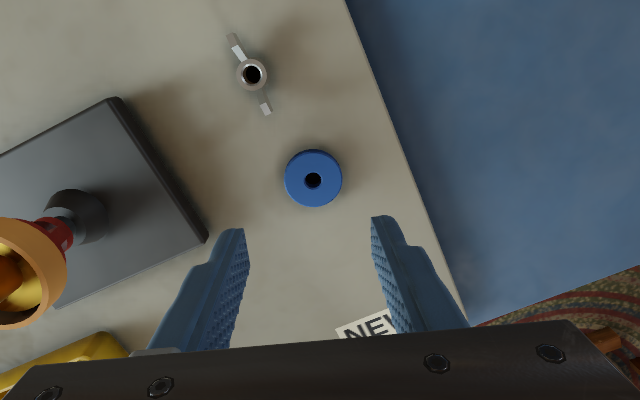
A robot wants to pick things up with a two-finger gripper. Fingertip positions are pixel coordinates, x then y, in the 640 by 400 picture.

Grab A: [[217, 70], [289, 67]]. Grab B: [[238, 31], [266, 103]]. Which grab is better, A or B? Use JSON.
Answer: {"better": "A", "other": "finger_hits_object"}

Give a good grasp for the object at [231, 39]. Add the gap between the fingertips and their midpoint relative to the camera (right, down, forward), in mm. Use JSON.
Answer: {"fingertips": [[220, 78], [286, 70]], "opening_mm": 41, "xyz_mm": [-41, -77, 224]}

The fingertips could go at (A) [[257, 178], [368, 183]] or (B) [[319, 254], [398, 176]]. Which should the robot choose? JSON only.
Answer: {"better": "A", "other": "misses"}

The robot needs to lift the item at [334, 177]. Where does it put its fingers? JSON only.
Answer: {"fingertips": [[269, 177], [357, 174]]}

